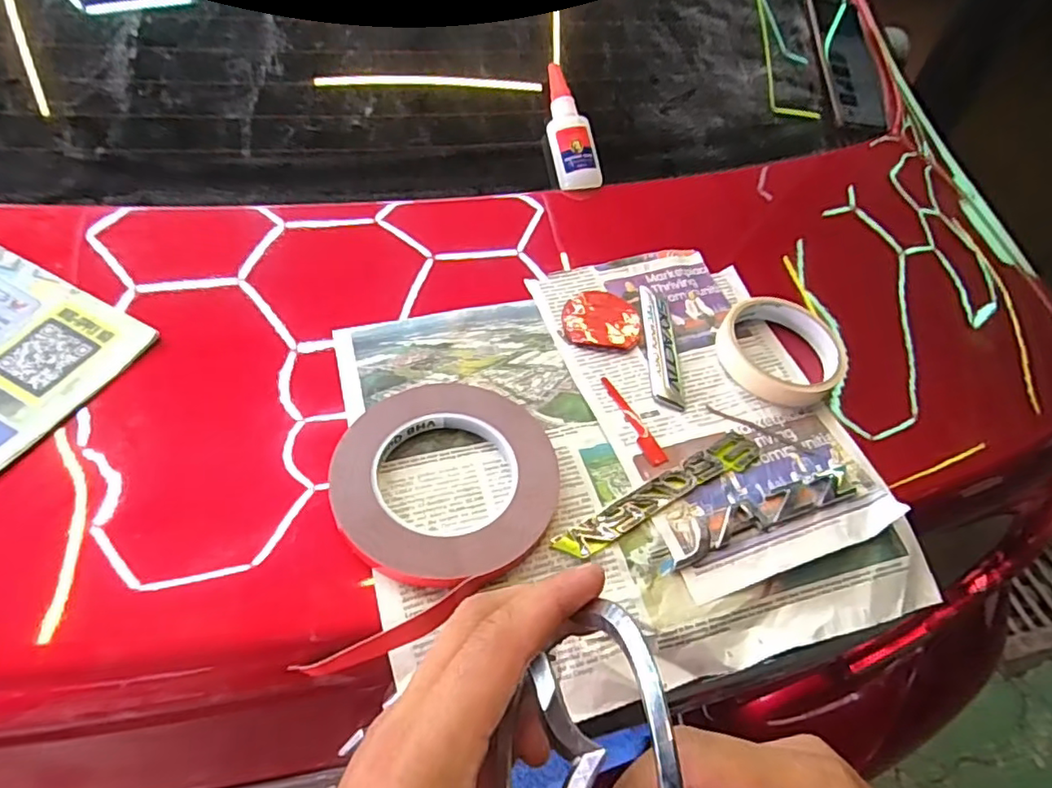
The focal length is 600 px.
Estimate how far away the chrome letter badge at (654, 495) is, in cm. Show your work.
Edge pixels: (564, 553), (753, 440)
True span ~ 13.1 cm
Span in pixels = sqrt((753 - 564)**2 + (553 - 440)**2) = 220 px
Depth = focal length * true span / span in pixels = 600 * 13.1 / 220 = 35.7 cm
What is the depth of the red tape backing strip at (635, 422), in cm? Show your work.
Edge pixels: (601, 378), (662, 465)
True span ~ 6.9 cm
Span in pixels = sqrt((662 - 601)**2 + (465 - 378)**2) = 106 px
Depth = focal length * true span / span in pixels = 600 * 6.9 / 106 = 39.1 cm
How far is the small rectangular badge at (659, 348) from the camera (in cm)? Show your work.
Edge pixels: (652, 289), (670, 408)
True span ~ 8.7 cm
Span in pixels = sqrt((670 - 652)**2 + (408 - 289)**2) = 120 px
Depth = focal length * true span / span in pixels = 600 * 8.7 / 120 = 43.5 cm
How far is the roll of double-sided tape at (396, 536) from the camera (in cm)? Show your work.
Edge pixels: (328, 485), (559, 485)
True span ~ 13.3 cm
Span in pixels = 559 - 328 = 231 px
Depth = focal length * true span / span in pixels = 600 * 13.3 / 231 = 34.5 cm
